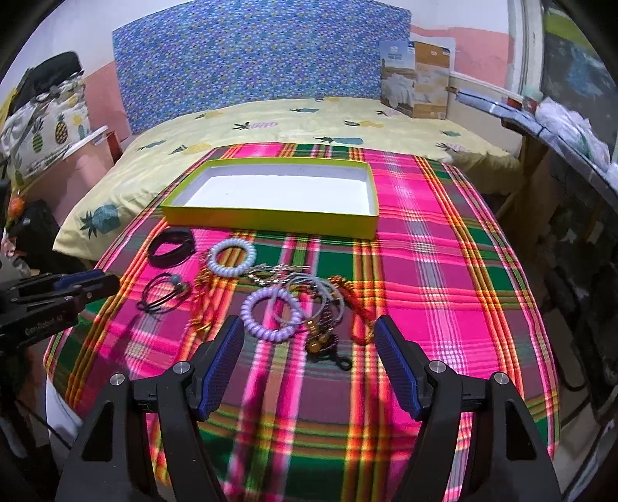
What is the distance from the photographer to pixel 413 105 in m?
1.102

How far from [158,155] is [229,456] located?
968mm

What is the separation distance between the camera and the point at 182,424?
4.9 cm

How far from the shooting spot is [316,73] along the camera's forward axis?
3.877 ft

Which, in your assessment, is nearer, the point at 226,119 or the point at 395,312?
the point at 395,312

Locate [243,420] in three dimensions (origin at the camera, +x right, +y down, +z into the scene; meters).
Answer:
(-0.045, 0.114, 0.136)

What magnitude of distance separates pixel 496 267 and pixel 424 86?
4.497ft

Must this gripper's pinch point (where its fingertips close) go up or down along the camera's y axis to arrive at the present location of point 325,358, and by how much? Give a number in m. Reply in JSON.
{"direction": "down", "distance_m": 0.041}

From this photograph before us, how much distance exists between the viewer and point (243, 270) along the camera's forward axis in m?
0.229

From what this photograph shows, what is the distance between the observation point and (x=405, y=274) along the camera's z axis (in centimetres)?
23.1

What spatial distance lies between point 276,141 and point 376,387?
76.6 centimetres

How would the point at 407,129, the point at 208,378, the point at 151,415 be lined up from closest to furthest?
the point at 208,378 < the point at 151,415 < the point at 407,129

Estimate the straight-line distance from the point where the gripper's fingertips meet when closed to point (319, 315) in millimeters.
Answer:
57

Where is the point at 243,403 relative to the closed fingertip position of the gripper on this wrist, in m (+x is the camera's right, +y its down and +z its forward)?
(-0.047, 0.068, 0.016)

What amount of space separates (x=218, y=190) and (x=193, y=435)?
1.190 ft

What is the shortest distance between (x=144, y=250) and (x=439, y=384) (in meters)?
0.329

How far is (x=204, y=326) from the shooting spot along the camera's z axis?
182mm

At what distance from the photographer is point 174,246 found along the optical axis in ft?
0.865

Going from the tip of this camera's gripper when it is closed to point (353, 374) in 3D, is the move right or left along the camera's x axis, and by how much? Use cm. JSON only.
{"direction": "right", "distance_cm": 3.4}

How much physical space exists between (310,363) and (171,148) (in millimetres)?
973

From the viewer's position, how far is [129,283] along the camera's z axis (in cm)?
22.2

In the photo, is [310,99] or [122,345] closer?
[122,345]

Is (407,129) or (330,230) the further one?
(407,129)

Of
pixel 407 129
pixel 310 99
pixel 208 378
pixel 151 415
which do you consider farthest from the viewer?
pixel 310 99

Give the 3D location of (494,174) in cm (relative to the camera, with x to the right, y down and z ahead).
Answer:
(80.1, -36.4, 73.8)

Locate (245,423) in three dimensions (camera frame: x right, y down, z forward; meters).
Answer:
(-0.044, 0.115, 0.134)

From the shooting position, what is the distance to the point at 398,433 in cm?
12.5
